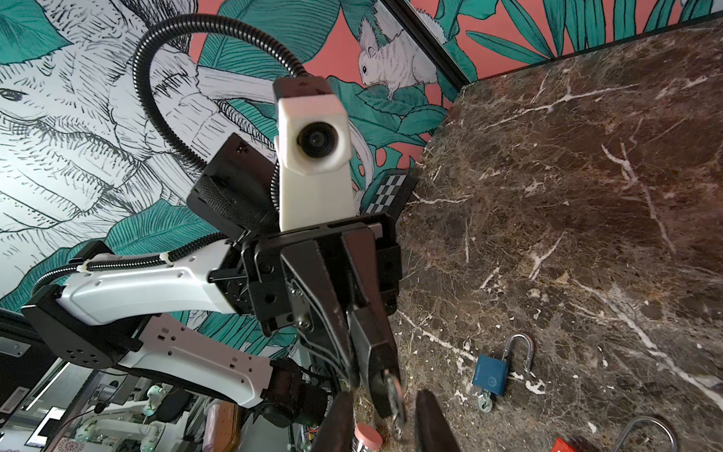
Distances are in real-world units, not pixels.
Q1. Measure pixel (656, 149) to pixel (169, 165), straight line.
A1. I'd say 83.1 centimeters.

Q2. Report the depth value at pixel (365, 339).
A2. Depth: 11.4 centimeters.

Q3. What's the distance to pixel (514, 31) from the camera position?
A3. It's 58.3 centimeters away.

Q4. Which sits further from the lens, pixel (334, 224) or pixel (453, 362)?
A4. Pixel (453, 362) is further away.

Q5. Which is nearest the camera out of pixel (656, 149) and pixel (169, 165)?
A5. Pixel (656, 149) is nearer the lens.

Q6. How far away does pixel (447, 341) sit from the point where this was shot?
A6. It's about 41.5 centimeters away.

